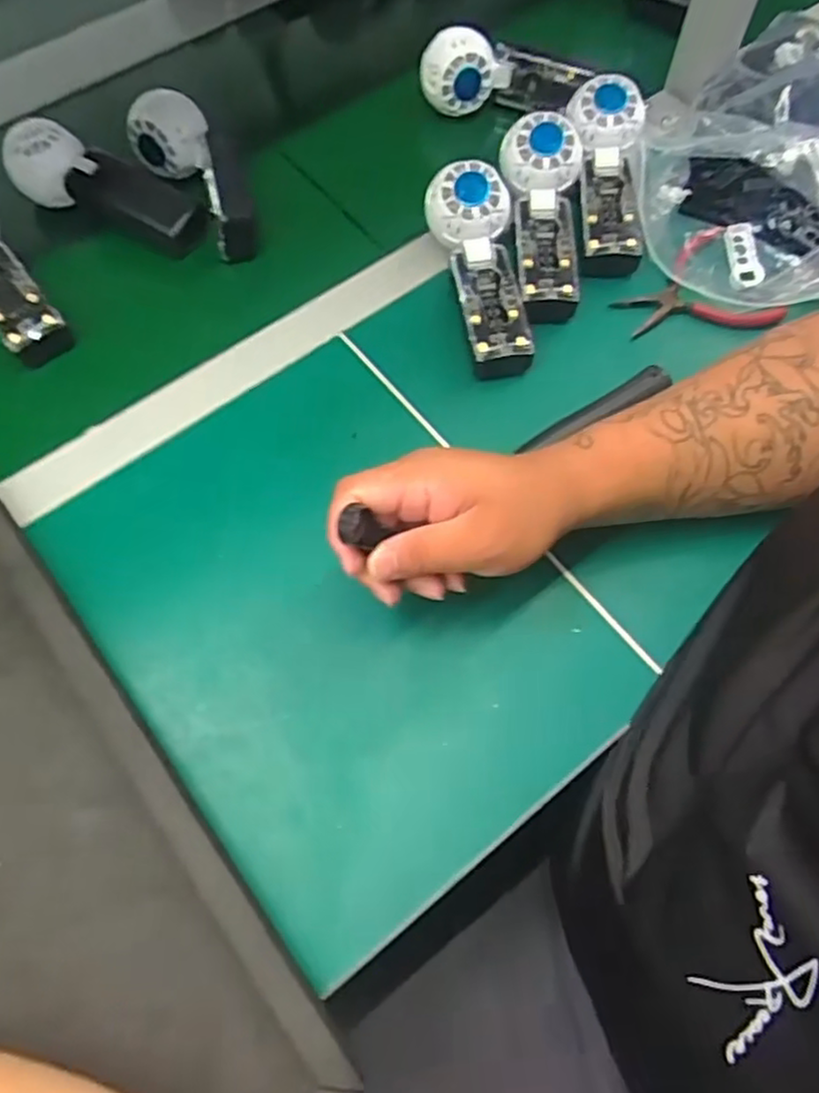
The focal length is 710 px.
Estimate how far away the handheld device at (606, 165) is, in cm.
56.9
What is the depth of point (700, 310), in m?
0.54
